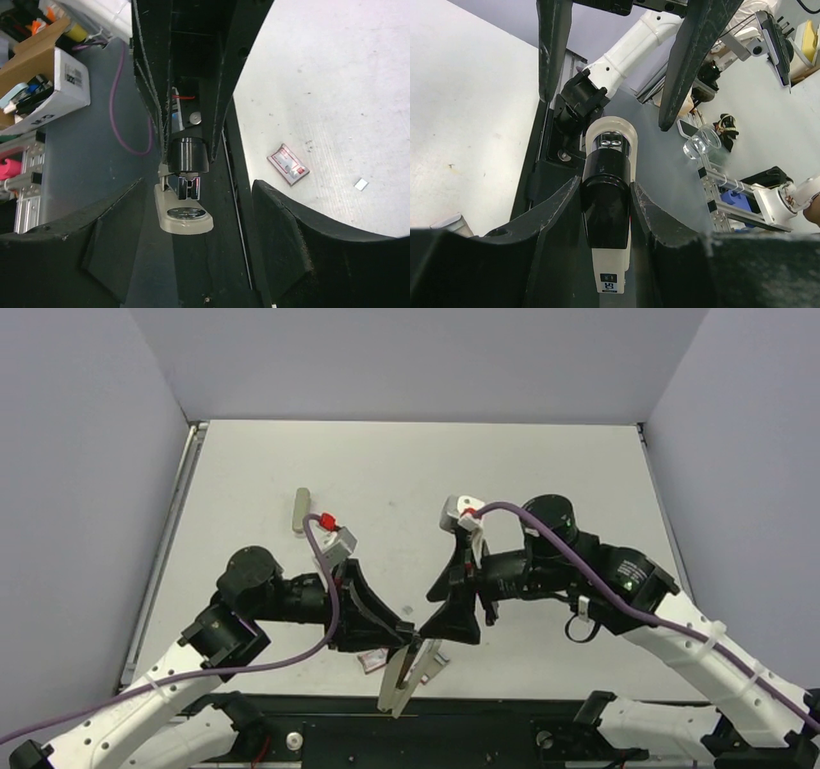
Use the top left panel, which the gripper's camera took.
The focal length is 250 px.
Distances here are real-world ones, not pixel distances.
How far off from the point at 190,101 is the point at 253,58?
165 millimetres

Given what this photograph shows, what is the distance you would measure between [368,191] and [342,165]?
0.181ft

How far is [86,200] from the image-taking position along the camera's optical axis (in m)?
0.59

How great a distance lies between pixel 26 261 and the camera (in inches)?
1.94

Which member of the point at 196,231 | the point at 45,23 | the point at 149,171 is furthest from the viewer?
the point at 45,23

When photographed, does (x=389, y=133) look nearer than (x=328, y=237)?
No

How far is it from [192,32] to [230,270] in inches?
15.65

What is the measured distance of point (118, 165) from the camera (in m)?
0.59

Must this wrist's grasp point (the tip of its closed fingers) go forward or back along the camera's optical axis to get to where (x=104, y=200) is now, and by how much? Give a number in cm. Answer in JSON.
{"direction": "back", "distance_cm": 4.3}

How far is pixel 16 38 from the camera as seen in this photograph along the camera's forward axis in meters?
0.85

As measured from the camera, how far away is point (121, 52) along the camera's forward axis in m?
0.70

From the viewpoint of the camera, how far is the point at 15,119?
0.71 m

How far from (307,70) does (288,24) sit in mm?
123

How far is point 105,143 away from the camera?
62.6 cm

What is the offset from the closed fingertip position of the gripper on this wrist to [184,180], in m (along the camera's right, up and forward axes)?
(-0.010, 0.000, 0.024)

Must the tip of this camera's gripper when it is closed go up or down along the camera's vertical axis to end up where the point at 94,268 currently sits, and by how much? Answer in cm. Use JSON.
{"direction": "down", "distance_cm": 1.8}

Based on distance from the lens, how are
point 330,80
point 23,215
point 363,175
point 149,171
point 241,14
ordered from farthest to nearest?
point 23,215 > point 149,171 > point 330,80 > point 363,175 > point 241,14

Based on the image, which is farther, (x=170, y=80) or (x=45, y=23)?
(x=45, y=23)

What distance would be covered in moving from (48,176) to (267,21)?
2.196 ft

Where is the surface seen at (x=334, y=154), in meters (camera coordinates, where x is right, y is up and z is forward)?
(0.223, -0.002, 0.427)

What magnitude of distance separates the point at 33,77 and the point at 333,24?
2.467ft

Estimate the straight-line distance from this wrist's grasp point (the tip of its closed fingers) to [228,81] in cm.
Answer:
7.1

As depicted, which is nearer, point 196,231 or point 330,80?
point 196,231

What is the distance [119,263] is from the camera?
10.3 cm

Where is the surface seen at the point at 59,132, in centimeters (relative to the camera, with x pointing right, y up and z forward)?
(-40.1, 5.6, 69.8)

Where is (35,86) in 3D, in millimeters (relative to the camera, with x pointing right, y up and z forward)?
(-467, 185, 693)

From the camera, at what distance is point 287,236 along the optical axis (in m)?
0.09
